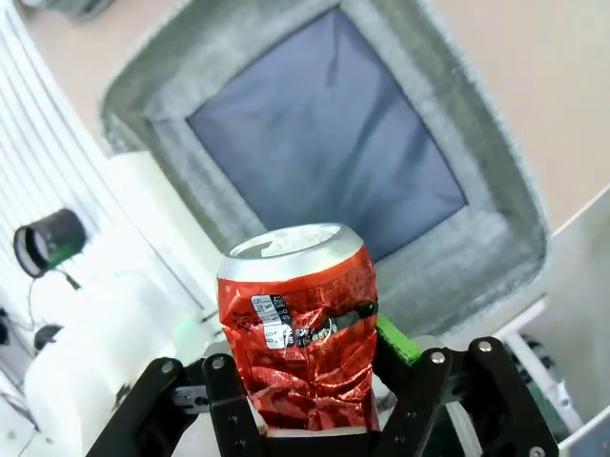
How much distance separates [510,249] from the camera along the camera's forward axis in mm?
236

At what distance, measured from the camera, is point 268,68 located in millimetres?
261

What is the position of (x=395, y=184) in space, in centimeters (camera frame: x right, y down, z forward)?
(7.6, -4.4, 28.6)

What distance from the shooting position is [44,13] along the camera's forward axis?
9.59 inches

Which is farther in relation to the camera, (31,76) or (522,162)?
(31,76)

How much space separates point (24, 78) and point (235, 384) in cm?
62.3

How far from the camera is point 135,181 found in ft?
0.709

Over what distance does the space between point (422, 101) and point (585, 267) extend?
4.867ft

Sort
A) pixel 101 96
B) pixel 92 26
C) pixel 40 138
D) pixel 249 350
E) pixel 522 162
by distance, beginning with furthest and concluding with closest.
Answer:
pixel 40 138
pixel 92 26
pixel 101 96
pixel 522 162
pixel 249 350

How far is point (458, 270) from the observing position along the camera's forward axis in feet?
0.868

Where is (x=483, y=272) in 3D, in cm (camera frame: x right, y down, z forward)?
(13.9, 2.9, 24.4)

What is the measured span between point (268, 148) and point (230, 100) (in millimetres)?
53

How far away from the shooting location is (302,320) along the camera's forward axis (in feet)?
0.329

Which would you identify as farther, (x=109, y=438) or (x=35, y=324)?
(x=35, y=324)

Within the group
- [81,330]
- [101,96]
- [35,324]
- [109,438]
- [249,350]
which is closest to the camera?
[109,438]

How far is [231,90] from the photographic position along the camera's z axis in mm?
268

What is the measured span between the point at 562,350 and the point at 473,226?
165.1 cm

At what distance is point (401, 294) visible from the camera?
0.286 m

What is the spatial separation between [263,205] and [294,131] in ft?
0.227

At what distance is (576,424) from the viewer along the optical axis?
0.761 m

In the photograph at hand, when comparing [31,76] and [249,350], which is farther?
[31,76]

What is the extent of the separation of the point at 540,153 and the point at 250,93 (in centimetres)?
27.7

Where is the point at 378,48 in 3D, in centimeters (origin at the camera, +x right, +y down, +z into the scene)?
(5.9, -15.0, 24.4)
